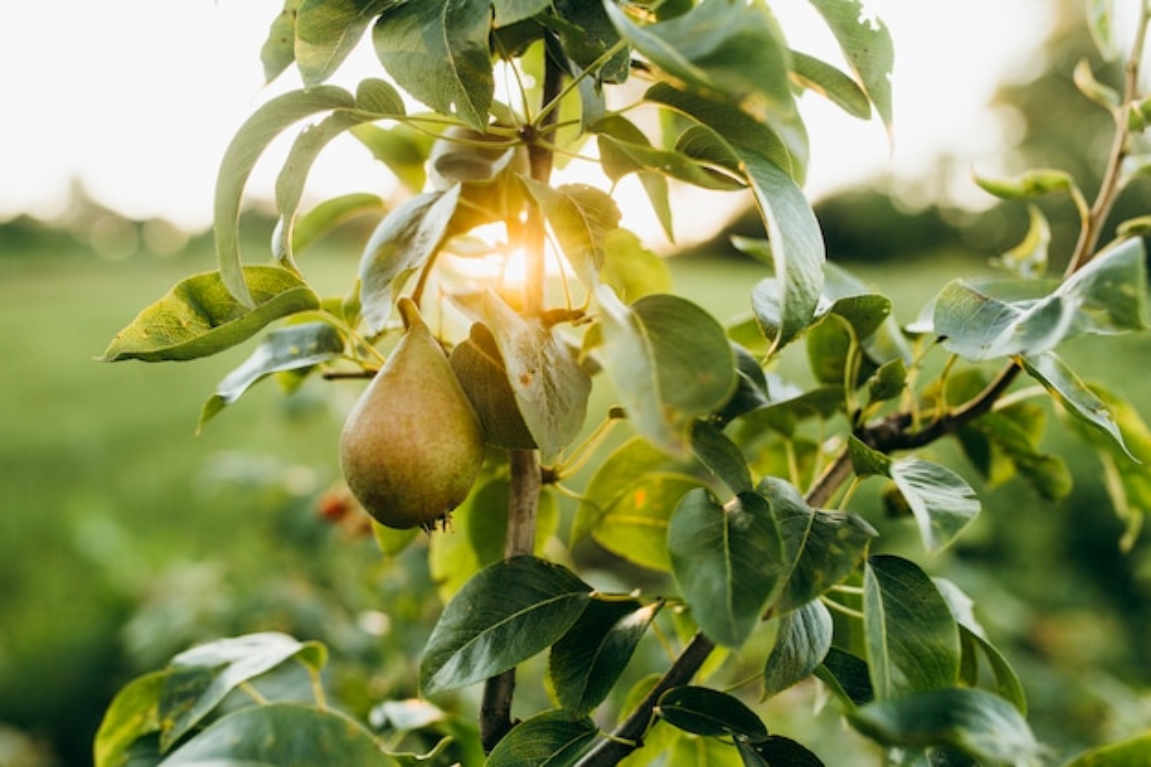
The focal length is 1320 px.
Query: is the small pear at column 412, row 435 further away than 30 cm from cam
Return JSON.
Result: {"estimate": true}
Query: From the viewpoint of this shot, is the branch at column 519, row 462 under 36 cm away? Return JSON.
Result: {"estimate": false}
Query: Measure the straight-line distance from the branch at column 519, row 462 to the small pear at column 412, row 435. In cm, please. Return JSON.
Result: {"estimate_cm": 7.4}
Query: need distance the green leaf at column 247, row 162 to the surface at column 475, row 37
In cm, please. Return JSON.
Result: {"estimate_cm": 9.7}
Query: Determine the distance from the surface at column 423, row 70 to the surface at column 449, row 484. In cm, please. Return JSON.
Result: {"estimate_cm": 14.7}
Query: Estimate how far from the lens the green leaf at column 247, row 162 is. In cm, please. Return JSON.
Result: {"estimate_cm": 48.0}
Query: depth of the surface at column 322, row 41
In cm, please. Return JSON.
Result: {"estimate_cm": 48.0}
